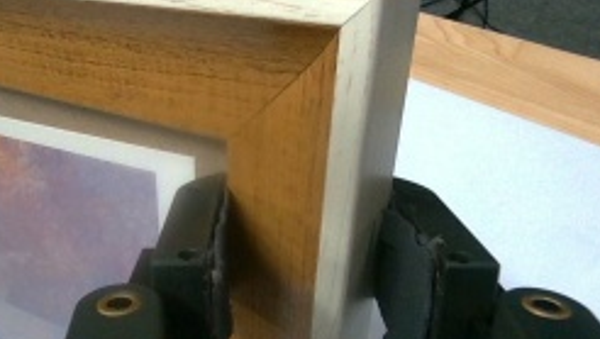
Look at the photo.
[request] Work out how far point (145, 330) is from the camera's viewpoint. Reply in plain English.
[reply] The distance from the camera to point (145, 330) is 6.0 cm.
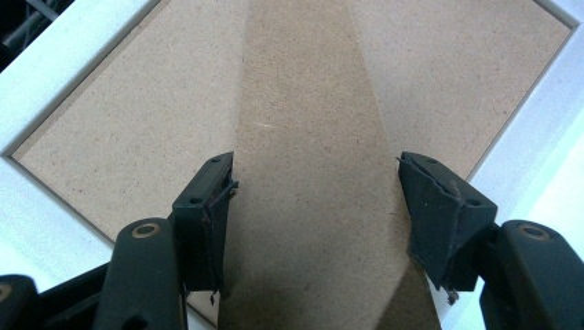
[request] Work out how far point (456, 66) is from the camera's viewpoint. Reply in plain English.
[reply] The distance from the camera to point (456, 66) is 15.3 cm.
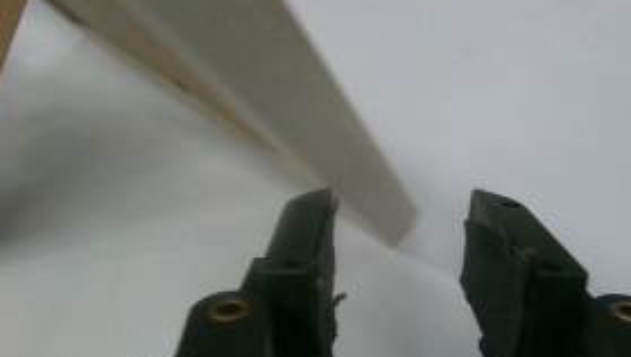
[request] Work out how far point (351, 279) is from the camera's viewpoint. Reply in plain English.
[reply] The distance from the camera to point (351, 279) is 18.5 cm.
